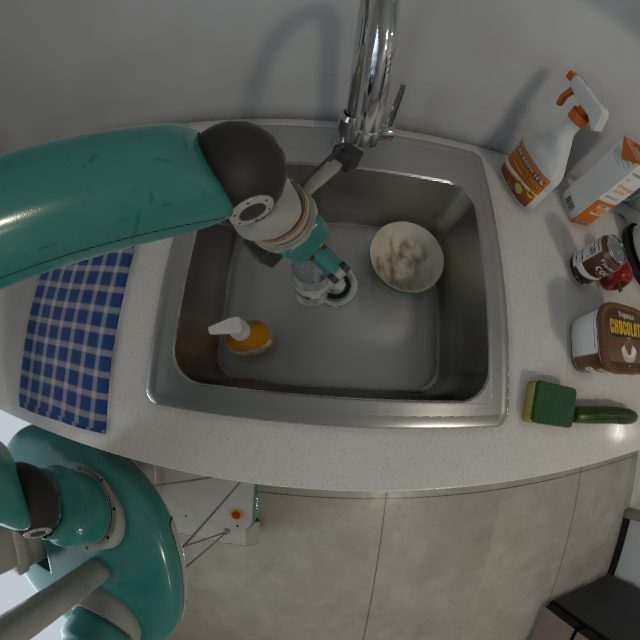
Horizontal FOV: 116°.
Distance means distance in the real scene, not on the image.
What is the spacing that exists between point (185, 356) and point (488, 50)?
67.1 centimetres

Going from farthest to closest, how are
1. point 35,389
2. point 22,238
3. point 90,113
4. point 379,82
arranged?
point 90,113 > point 35,389 > point 379,82 > point 22,238

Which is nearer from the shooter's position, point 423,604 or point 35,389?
point 35,389

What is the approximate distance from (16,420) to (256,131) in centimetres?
113.2

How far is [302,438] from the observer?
1.293 ft

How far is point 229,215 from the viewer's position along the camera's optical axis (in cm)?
17.5

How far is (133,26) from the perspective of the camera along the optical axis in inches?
10.80

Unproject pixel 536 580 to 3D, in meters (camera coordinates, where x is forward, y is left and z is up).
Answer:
(1.056, -1.249, -1.503)

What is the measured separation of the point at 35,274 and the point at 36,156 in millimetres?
60

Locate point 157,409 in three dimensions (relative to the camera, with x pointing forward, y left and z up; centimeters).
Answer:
(39.5, 23.1, -12.7)

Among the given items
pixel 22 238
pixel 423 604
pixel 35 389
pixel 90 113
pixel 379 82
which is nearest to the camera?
pixel 22 238

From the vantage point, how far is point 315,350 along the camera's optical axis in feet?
1.940

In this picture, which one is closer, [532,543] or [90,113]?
[90,113]

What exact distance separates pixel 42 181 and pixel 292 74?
0.480 meters

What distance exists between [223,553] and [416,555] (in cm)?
88.6

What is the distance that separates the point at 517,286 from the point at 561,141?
258mm

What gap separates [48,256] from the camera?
0.360 ft

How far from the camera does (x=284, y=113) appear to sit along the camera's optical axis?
1.653 feet

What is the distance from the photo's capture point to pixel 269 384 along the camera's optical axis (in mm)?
553

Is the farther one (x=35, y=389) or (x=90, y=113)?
(x=90, y=113)

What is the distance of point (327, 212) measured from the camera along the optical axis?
0.622 metres

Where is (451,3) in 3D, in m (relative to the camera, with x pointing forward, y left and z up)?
(0.244, -0.179, 0.431)

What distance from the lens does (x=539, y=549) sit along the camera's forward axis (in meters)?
1.109
